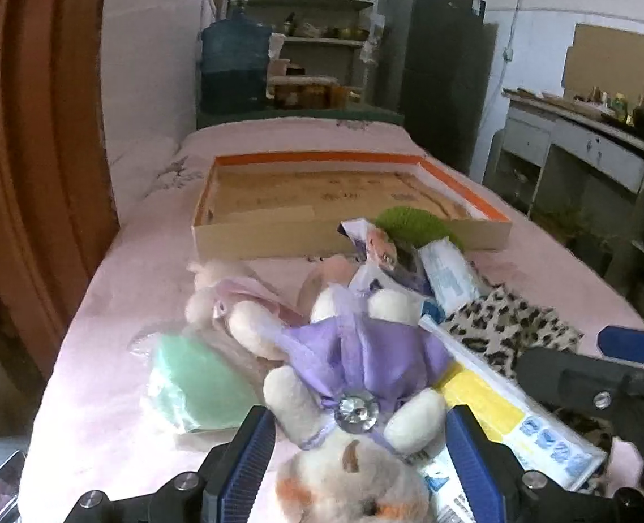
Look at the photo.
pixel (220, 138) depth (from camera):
72.8 cm
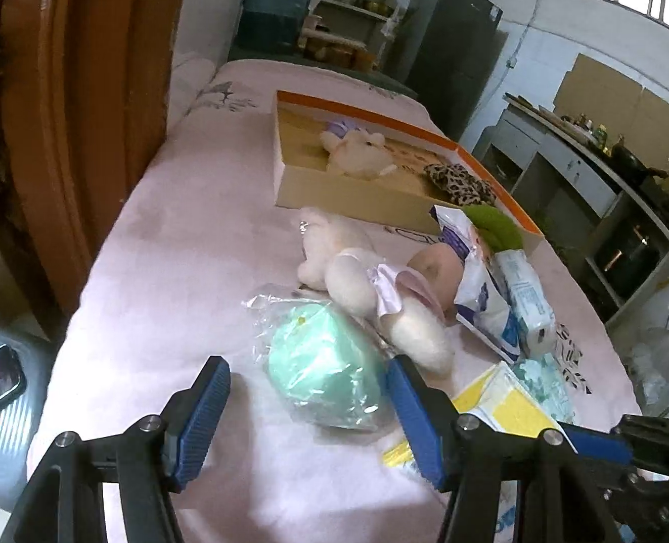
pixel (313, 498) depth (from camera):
9.6 cm
